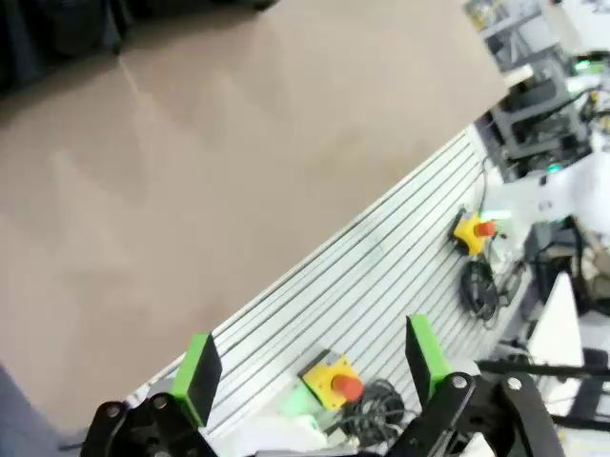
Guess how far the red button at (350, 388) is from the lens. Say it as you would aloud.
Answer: fifty centimetres
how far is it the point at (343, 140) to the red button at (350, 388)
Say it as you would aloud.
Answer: thirty-eight centimetres
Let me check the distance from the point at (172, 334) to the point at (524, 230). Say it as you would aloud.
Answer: eighty-six centimetres
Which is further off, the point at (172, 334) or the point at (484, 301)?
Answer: the point at (484, 301)
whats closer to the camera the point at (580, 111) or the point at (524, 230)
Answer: the point at (524, 230)
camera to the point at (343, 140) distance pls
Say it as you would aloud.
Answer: forty-nine centimetres
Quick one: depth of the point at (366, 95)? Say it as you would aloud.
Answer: fifty-three centimetres
